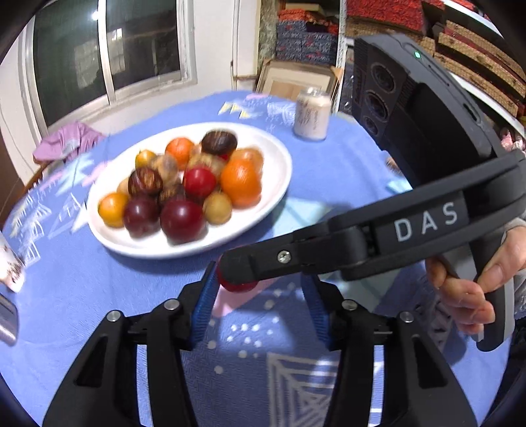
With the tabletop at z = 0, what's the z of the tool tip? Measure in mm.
38
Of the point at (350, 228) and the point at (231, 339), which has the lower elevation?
point at (231, 339)
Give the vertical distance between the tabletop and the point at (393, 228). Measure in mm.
124
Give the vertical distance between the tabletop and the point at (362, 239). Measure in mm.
117
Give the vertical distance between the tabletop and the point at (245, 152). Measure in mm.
42
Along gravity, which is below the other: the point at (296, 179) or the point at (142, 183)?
point at (296, 179)
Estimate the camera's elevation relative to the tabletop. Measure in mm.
158
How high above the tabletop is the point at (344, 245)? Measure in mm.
113
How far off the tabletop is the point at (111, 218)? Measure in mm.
30
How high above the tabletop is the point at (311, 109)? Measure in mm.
57
